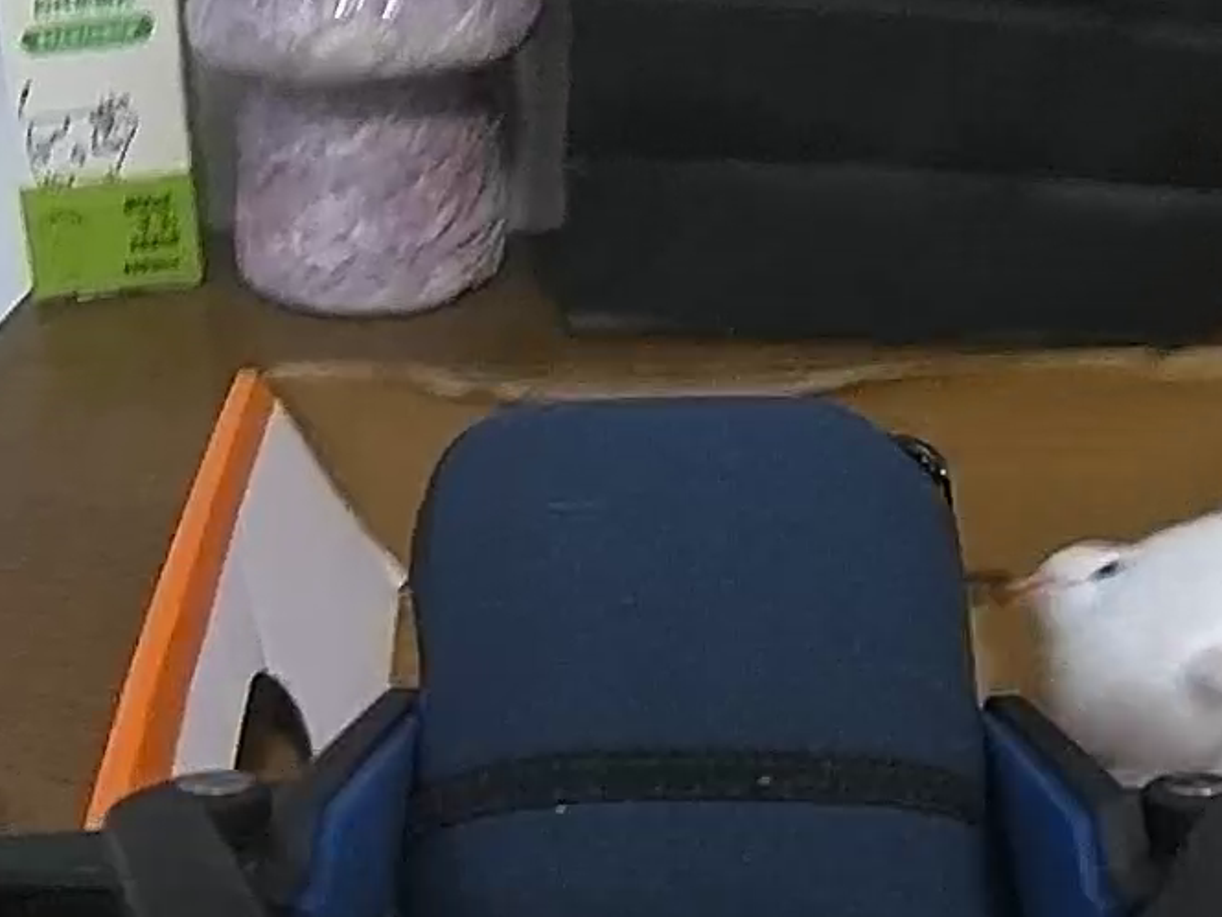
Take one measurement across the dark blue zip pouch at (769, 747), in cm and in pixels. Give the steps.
Physical size ~ 5.7 cm
Opposite edges: (410, 751), (986, 745)
Size in pixels = sqrt((986 - 410)**2 + (751 - 745)**2) = 576 px
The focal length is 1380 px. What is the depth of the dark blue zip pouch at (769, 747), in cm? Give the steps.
Depth = focal length * physical size / size in pixels = 1380 * 5.7 / 576 = 13.7 cm
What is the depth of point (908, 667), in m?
0.138
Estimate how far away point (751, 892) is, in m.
0.116
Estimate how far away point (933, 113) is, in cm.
47.5
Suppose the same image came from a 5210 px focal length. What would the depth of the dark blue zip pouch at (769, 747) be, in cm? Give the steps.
Depth = focal length * physical size / size in pixels = 5210 * 5.7 / 576 = 51.6 cm
